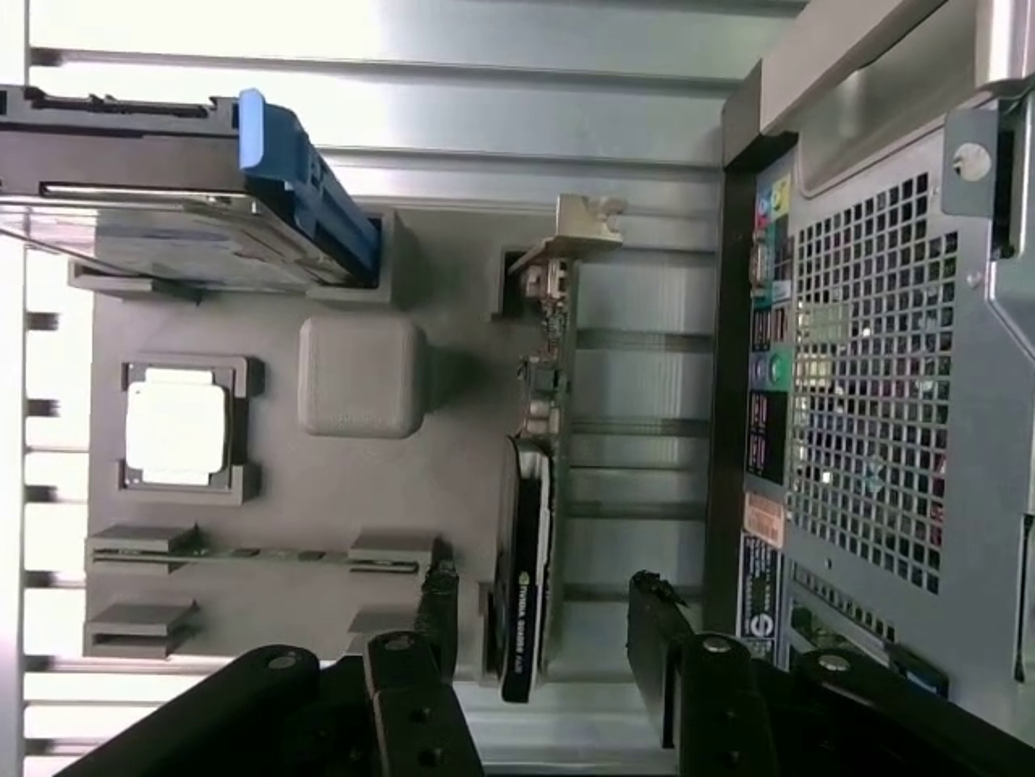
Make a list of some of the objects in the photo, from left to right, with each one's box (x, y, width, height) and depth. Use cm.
- hard drive: [0, 86, 380, 207], 13.9 cm
- gray rounded block: [298, 312, 131, 127], 15.0 cm

